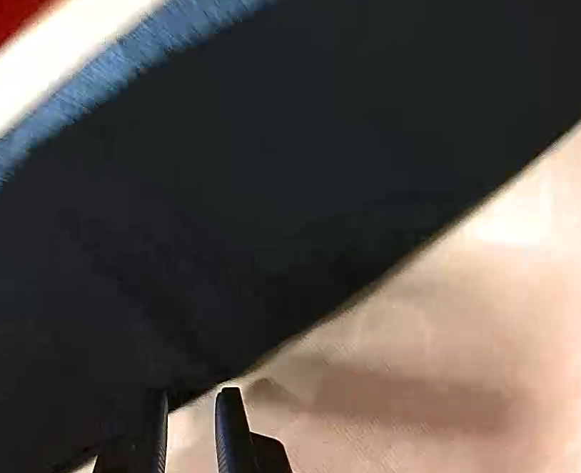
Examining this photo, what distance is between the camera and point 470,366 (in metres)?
0.141

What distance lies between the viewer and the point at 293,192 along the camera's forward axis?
16.3 centimetres

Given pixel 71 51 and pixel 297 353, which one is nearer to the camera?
pixel 297 353

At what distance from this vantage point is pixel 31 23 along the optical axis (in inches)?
8.66

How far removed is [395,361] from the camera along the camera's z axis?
14.6 centimetres

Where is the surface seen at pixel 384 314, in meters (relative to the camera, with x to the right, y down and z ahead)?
(0.033, 0.026, 0.150)

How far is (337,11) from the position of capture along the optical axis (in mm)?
177

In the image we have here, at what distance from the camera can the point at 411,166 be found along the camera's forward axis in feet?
0.520

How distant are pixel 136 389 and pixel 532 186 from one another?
17.1 centimetres

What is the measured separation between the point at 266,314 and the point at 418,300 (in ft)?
0.178

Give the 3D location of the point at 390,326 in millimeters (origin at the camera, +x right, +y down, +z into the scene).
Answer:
(35, 30, 149)

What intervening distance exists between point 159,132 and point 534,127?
0.154 m

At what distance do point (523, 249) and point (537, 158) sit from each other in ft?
0.119

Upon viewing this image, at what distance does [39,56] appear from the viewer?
0.718 ft

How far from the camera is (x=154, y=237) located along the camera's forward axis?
0.168 meters

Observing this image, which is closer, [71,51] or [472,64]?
[472,64]

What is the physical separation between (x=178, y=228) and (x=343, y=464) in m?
0.107

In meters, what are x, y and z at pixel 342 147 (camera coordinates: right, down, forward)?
(0.020, -0.033, 0.164)

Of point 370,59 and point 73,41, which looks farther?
point 73,41

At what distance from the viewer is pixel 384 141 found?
162 millimetres

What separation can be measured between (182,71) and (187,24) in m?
0.027
